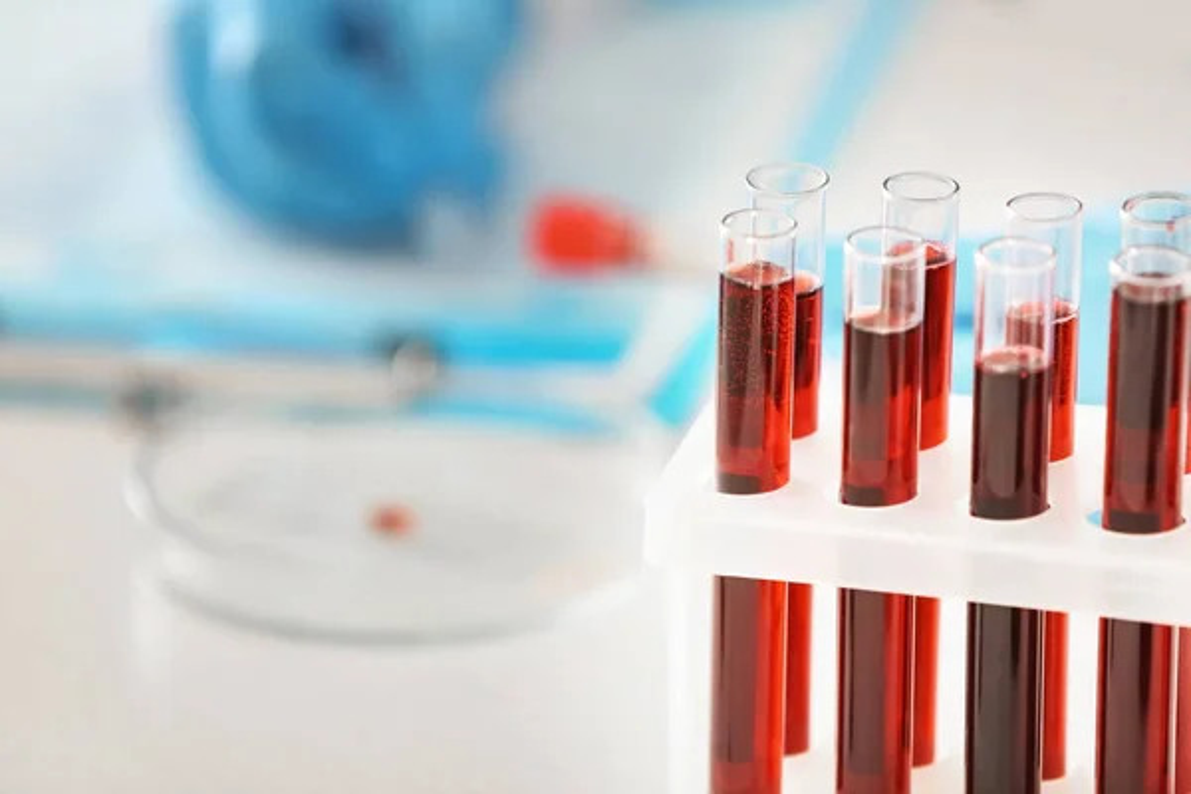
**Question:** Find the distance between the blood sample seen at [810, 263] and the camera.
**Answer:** About 55.8 cm.

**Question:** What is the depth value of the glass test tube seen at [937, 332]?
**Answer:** About 54.5 cm.

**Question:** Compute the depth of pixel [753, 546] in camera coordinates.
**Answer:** About 53.1 cm.

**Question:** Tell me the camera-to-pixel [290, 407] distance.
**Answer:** About 83.2 cm.

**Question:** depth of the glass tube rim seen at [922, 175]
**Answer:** About 55.3 cm.

